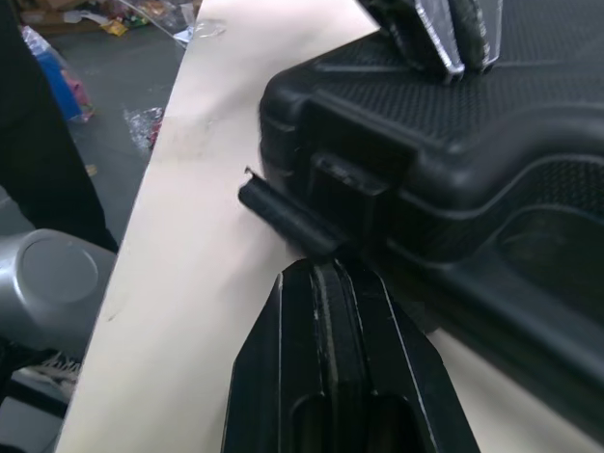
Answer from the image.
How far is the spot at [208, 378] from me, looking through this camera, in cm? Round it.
10

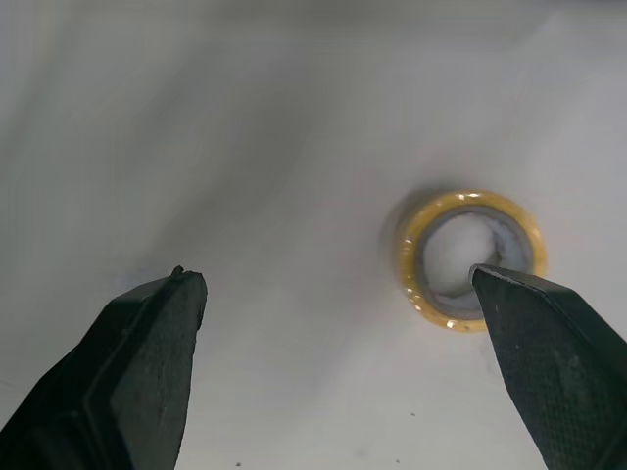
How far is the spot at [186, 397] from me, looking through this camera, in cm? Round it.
9

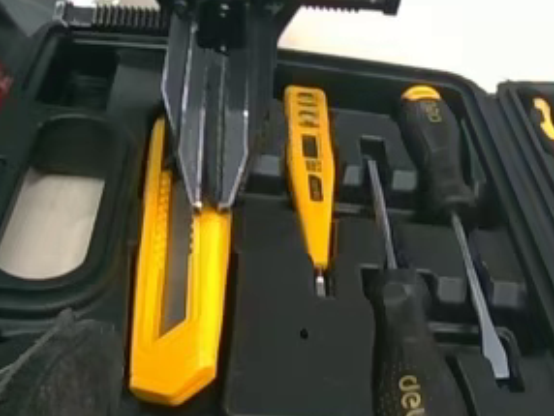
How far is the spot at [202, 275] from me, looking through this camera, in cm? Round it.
22

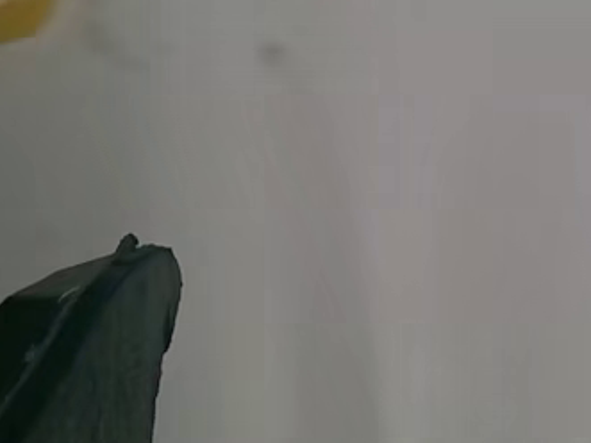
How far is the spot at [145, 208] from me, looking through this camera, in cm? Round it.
19

